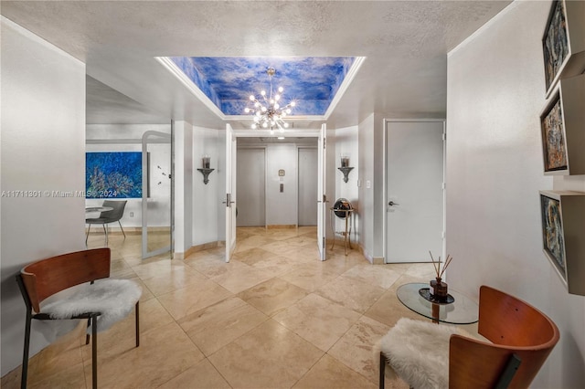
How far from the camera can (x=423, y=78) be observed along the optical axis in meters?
2.22

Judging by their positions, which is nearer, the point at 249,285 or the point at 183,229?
the point at 249,285

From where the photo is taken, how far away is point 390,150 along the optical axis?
3.39 meters

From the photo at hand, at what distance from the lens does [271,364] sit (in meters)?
1.57

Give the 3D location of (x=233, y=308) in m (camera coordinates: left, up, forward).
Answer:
(0.62, -1.19, 2.27)

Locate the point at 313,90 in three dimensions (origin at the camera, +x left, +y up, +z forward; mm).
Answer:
(-326, 1647, 3447)

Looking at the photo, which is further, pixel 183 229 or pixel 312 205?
pixel 312 205

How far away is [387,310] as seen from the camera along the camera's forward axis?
223 centimetres

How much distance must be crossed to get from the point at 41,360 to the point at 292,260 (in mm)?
2762

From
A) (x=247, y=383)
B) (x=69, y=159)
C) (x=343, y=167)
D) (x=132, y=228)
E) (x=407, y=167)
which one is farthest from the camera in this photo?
(x=132, y=228)

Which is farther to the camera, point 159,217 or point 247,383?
point 159,217

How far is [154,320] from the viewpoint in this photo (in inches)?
81.9

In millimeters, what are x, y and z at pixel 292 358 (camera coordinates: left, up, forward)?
(-3, -1229, 1627)

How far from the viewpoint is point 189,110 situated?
320 cm

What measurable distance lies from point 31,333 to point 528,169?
3.27 metres

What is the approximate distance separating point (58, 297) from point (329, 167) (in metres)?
4.01

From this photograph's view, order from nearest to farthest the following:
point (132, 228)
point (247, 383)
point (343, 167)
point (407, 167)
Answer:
point (247, 383)
point (407, 167)
point (343, 167)
point (132, 228)

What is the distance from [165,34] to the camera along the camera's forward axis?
1.55m

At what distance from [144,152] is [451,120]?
14.0ft

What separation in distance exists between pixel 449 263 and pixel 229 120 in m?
3.65

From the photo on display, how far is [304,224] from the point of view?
6.31 meters

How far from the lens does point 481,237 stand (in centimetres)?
147

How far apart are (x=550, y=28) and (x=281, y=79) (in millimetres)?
2685
